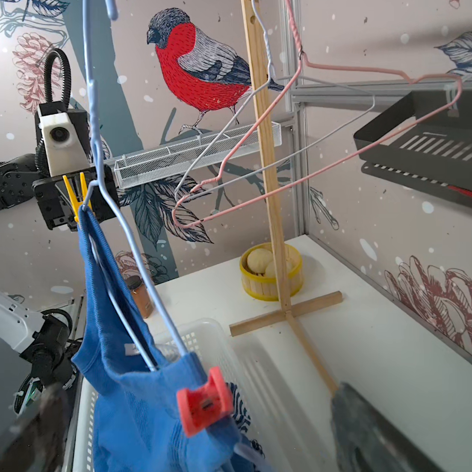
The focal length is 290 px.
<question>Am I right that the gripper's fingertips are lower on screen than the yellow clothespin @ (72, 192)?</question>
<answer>yes</answer>
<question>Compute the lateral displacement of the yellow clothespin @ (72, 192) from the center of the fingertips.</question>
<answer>15 cm to the left</answer>
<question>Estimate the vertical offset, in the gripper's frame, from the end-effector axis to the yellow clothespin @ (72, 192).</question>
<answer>3 cm down</answer>
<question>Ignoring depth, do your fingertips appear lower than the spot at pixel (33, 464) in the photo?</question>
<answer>no</answer>
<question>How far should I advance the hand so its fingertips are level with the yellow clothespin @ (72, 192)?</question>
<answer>27 cm</answer>
